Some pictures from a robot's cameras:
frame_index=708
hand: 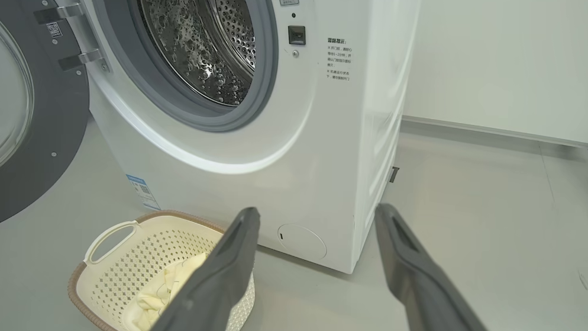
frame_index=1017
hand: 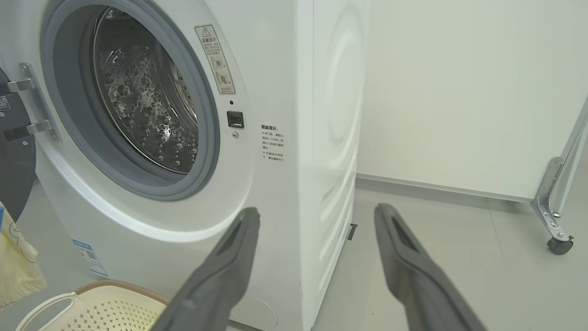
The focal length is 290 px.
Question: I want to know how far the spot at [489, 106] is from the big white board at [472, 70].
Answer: 0.119 m

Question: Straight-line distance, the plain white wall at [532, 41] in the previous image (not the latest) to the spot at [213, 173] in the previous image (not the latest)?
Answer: 0.866 m

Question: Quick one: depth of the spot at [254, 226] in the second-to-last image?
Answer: 0.101 m

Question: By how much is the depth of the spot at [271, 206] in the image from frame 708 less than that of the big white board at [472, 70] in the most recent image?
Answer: 0.239 m

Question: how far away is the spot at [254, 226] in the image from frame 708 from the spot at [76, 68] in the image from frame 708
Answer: 0.569 m

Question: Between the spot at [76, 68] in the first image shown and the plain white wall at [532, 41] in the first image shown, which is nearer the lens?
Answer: The spot at [76, 68] in the first image shown

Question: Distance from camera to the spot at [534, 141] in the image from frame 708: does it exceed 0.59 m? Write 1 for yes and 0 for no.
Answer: 1

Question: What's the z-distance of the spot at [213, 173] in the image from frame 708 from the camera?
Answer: 0.572 m

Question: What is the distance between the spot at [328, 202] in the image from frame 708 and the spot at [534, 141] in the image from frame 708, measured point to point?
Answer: 0.917 m

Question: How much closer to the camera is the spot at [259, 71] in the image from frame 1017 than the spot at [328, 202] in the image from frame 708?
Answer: 0.147 m

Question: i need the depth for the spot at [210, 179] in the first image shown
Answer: 0.589 m

